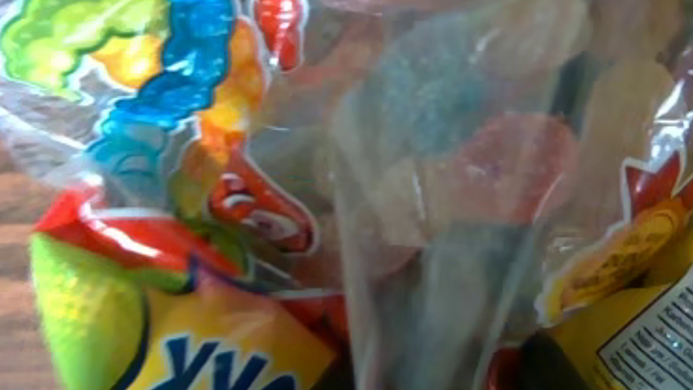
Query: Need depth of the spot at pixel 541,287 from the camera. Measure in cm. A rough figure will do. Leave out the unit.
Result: 8
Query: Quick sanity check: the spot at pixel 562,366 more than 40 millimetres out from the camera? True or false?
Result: True
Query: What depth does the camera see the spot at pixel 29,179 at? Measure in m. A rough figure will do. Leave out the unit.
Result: 0.13
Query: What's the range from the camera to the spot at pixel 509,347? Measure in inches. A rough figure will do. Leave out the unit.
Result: 3
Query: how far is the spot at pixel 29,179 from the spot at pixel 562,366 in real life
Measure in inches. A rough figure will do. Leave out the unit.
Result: 4
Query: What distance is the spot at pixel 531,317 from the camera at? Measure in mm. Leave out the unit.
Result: 82
